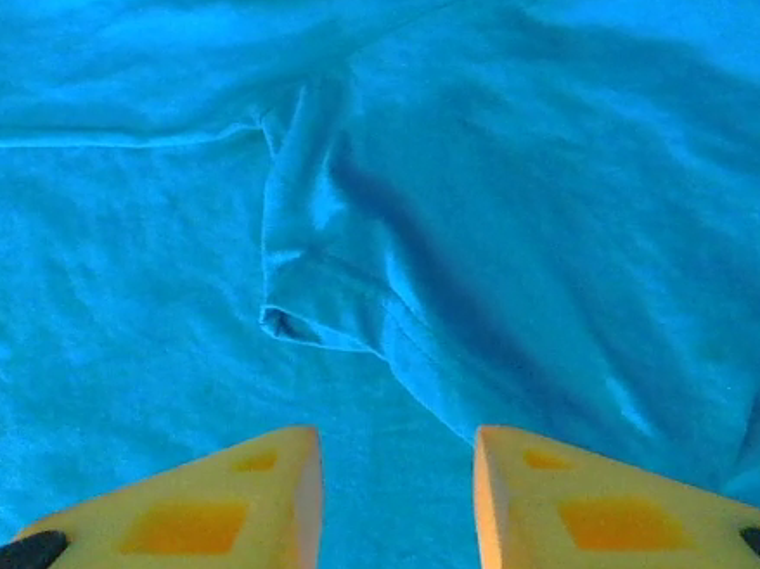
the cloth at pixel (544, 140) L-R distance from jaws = 49 millimetres right
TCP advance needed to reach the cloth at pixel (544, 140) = 137 millimetres
